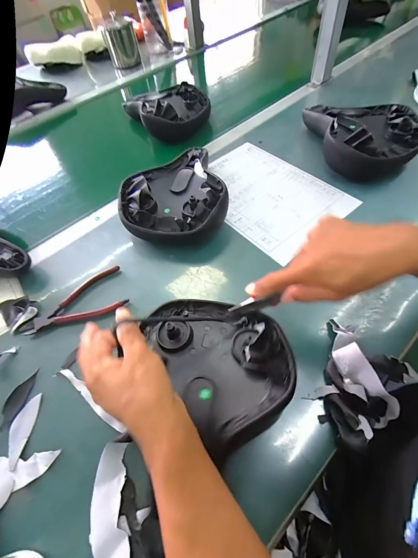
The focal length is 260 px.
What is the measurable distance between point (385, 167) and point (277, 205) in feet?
0.661

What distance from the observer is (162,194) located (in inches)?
18.11

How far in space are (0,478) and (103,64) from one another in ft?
4.540

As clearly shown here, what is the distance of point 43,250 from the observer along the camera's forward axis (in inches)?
19.33

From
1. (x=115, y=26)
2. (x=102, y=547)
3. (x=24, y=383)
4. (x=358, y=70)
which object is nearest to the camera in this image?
(x=102, y=547)

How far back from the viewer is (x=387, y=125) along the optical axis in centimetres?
51.5

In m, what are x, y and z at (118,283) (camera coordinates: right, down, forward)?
(-0.148, 0.008, 0.424)

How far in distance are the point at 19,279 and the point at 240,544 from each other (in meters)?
0.473

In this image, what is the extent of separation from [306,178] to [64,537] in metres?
0.626

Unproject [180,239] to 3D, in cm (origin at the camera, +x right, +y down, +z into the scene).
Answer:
(-4.8, -6.8, 44.1)

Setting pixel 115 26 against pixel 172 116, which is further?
pixel 115 26

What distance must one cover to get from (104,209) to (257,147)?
14.47 inches

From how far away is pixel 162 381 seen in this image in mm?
208

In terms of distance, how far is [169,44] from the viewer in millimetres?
1029

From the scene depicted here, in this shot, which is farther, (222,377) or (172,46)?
(172,46)

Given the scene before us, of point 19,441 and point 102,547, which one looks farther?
point 19,441

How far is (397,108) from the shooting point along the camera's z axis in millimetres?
503

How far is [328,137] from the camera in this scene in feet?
1.572

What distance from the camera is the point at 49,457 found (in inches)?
11.42

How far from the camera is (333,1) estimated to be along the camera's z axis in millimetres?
628

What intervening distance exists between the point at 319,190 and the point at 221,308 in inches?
13.00

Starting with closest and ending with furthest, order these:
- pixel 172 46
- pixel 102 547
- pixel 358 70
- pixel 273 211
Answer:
pixel 102 547 → pixel 273 211 → pixel 358 70 → pixel 172 46

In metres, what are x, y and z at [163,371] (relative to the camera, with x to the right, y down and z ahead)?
(-0.038, 0.076, 0.216)
